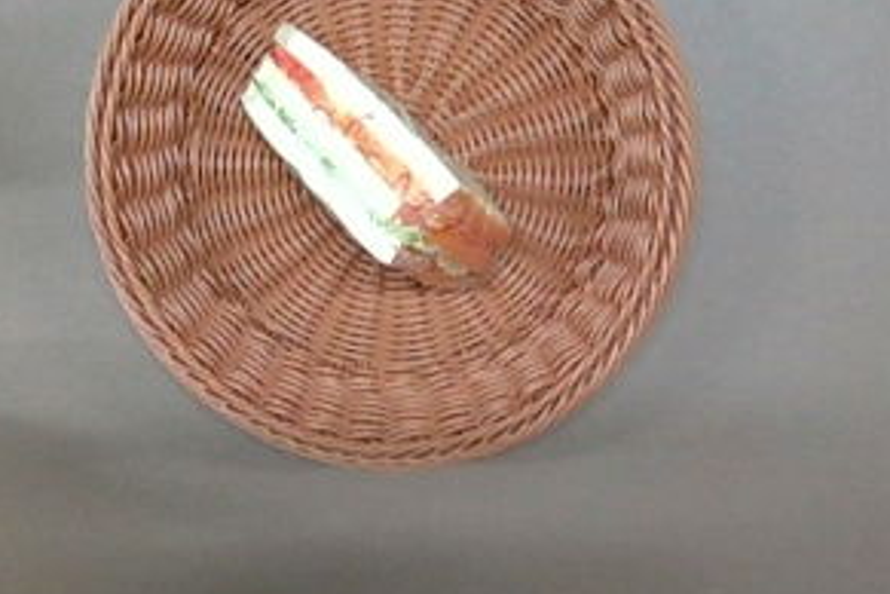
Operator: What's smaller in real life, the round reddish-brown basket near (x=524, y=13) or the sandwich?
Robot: The sandwich
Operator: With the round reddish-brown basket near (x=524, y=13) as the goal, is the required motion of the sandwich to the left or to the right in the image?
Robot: Right
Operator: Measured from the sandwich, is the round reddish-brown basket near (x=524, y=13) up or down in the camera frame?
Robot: Up
